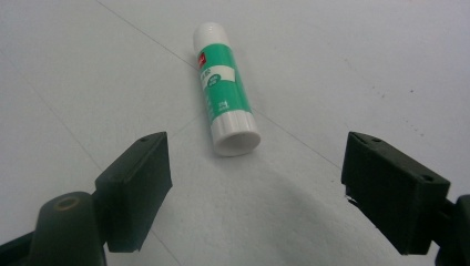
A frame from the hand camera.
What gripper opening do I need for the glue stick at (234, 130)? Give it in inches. Approximately 0.9 in.
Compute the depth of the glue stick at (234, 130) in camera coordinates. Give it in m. Around 0.124 m.
